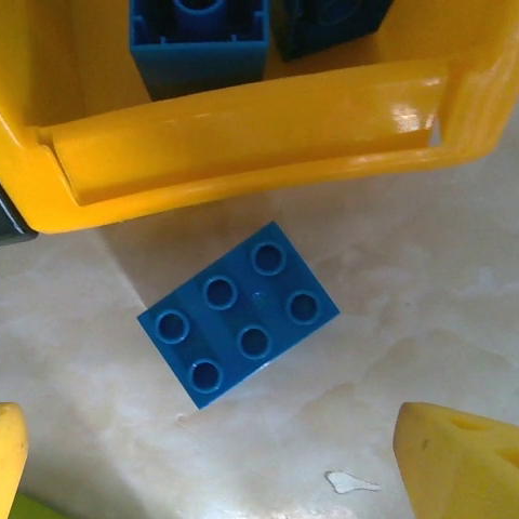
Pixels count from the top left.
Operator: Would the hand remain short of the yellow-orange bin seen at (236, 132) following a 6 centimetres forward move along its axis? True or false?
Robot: False
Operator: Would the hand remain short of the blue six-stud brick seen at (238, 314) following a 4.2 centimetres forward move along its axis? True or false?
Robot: False
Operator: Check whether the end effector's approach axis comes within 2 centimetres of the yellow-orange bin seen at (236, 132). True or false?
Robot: False
